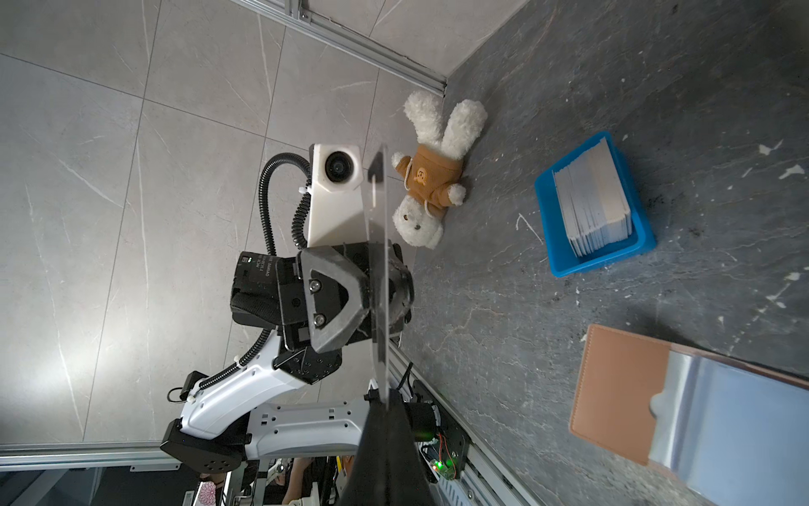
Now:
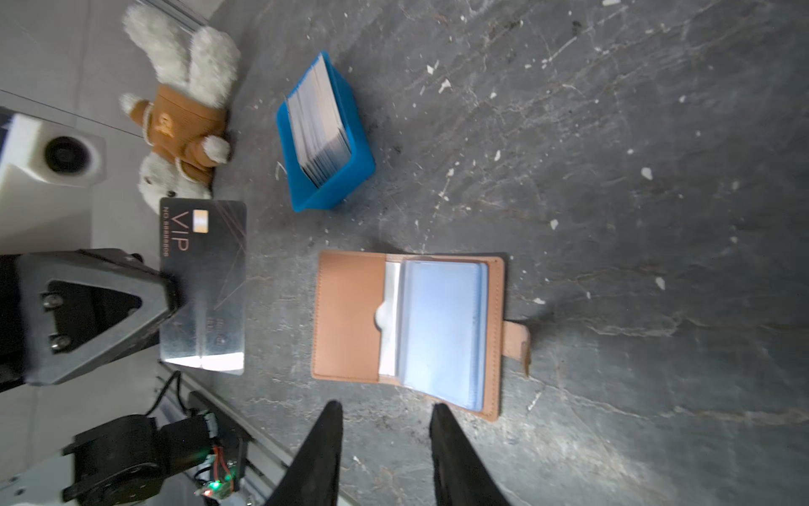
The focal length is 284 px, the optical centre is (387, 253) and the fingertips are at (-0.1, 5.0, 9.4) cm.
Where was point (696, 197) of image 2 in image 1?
out of view
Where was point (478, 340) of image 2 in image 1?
out of view
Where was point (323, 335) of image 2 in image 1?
[585, 399]
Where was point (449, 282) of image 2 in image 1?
[769, 401]
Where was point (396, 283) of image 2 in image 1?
[683, 376]
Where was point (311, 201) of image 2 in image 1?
[574, 270]
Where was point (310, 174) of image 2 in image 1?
[576, 246]
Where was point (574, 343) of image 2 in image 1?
out of view
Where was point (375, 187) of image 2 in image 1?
[653, 265]
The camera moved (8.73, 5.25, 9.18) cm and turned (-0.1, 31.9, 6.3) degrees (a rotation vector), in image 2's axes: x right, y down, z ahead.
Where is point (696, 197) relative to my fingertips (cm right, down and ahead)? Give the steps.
In image 1: out of view, so can't triangulate
Depth by eye ≈ 14.5 cm
Right of the camera ≈ 15.9 cm
Down from the camera ≈ -2.7 cm
From the fingertips = (right, down, depth) - fingertips = (15.9, -2.7, 14.5) - (-0.1, 5.0, 9.4) = (16.0, -7.7, 5.1) cm
Is that point where the fingertips would close? no
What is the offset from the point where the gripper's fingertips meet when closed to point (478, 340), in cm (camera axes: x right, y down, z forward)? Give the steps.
In image 1: out of view, so can't triangulate
Depth by eye ≈ 19.9 cm
Right of the camera ≈ 6.4 cm
Down from the camera ≈ 5.7 cm
From the fingertips = (right, down, depth) - fingertips = (6.4, 5.7, 19.9) - (-0.1, 5.0, 9.4) = (6.5, 0.7, 10.5) cm
Is that point where the fingertips would close? no
